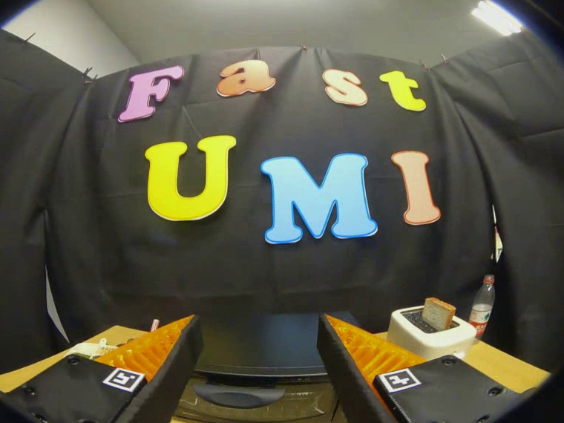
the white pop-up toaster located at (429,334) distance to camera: 30 centimeters.
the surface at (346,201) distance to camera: 69 centimeters.
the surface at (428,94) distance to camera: 79 centimeters.
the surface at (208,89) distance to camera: 76 centimeters.
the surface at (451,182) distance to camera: 72 centimeters.
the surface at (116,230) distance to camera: 63 centimeters.
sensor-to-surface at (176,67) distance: 78 centimeters.
